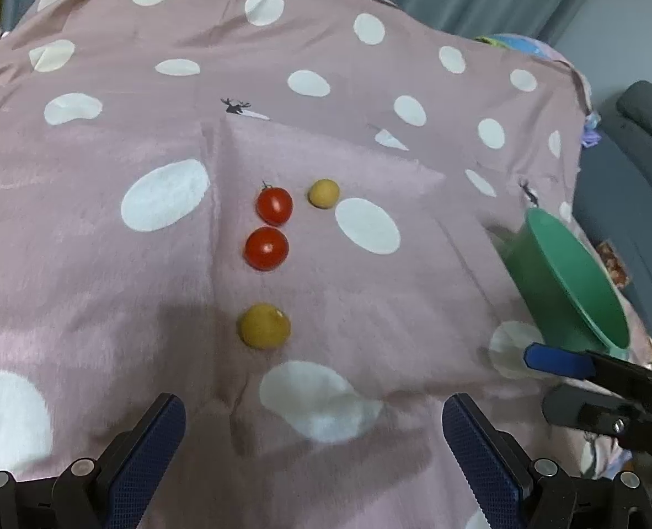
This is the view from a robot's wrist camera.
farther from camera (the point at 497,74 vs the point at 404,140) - the point at 497,74
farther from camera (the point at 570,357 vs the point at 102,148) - the point at 102,148
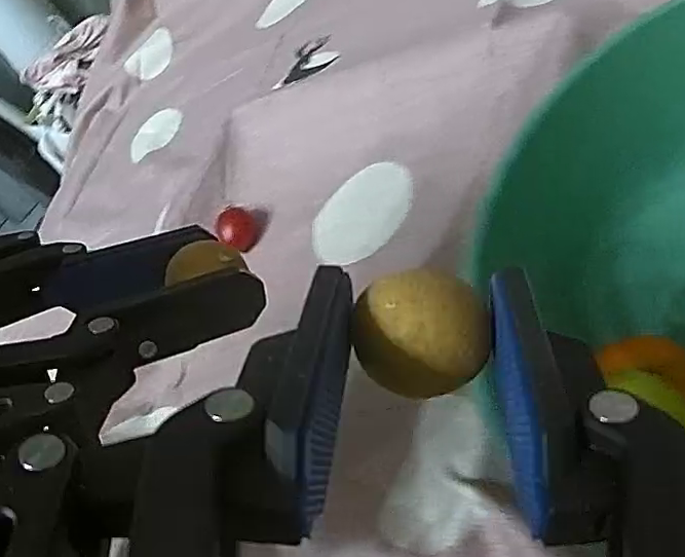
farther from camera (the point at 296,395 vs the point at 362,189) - the point at 362,189
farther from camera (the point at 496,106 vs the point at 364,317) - the point at 496,106
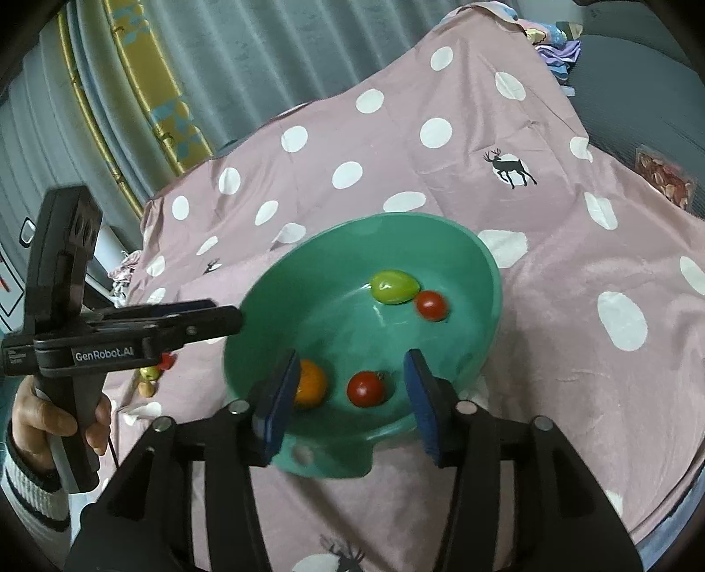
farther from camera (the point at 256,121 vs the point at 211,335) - the point at 256,121
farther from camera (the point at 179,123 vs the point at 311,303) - the point at 179,123
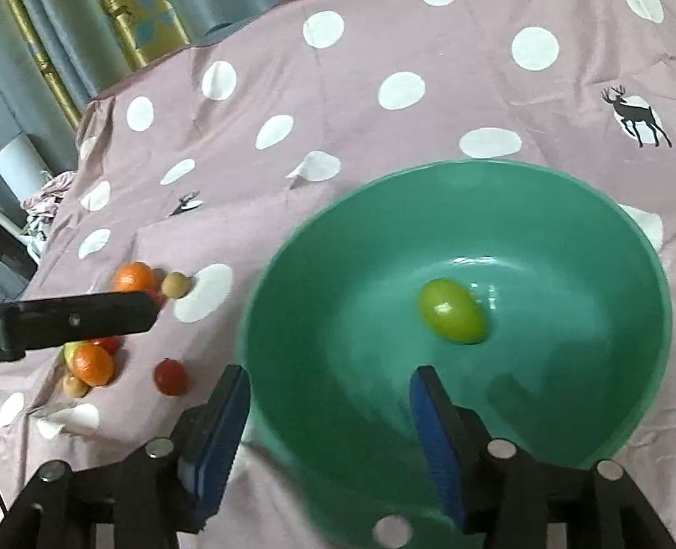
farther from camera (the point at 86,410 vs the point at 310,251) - the point at 86,410
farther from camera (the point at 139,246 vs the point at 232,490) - the point at 139,246
